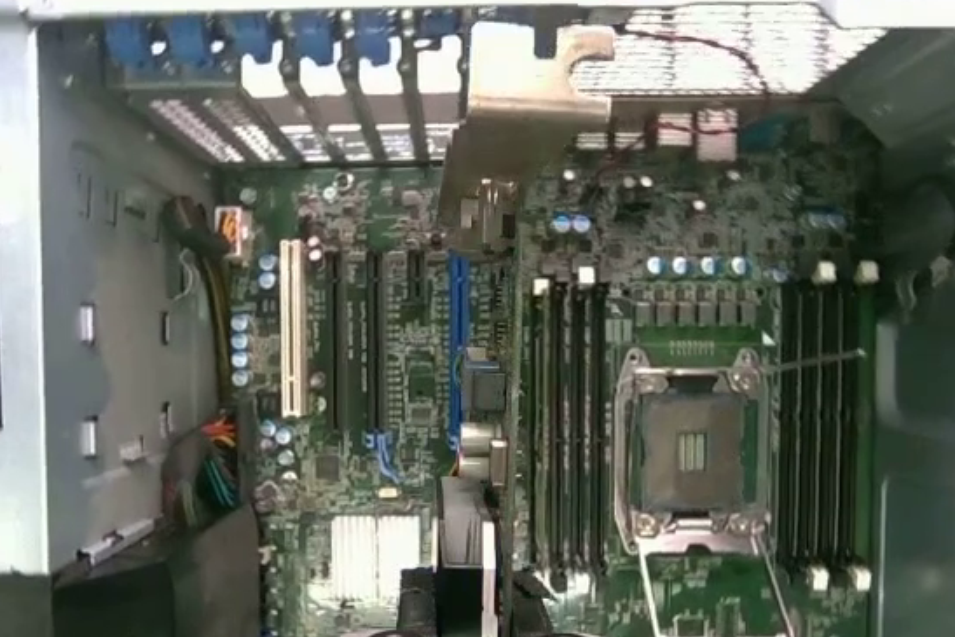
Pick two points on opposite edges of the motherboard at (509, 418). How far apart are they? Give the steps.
True size ~ 30.2 cm
Opposite edges: (259, 422), (868, 413)
Size in the image = sqrt((868 - 259)**2 + (422 - 413)**2) = 609 px
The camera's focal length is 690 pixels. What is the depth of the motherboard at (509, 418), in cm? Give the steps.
Depth = focal length * true size / size in the image = 690 * 30.2 / 609 = 34.2 cm
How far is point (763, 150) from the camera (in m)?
0.336
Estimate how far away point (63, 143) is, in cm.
21.3
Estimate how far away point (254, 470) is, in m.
0.341
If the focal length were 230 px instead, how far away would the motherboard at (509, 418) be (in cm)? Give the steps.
Depth = focal length * true size / size in the image = 230 * 30.2 / 609 = 11.4 cm
